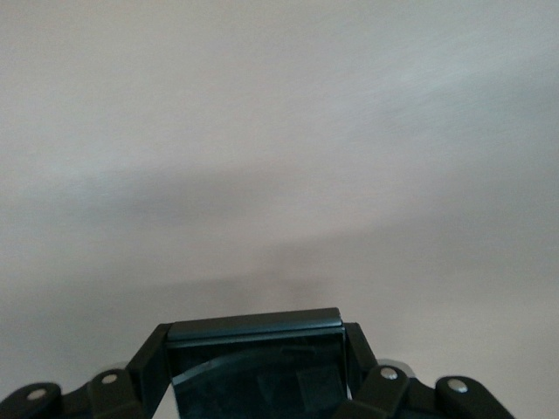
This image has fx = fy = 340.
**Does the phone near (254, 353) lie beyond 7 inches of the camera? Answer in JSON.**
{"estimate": false}

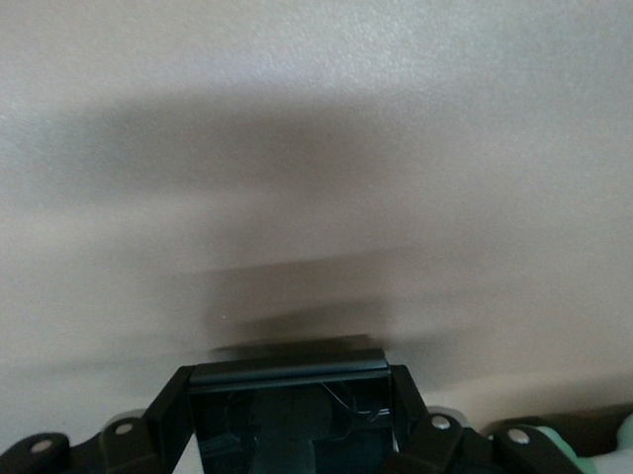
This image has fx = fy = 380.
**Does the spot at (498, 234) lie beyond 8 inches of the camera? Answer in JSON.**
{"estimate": false}

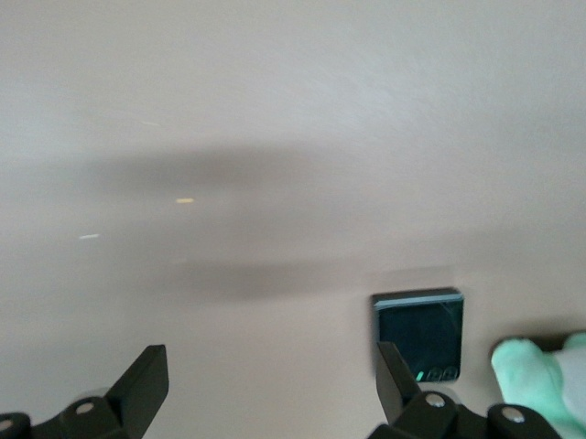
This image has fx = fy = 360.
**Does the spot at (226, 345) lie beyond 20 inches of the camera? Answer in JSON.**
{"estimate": false}

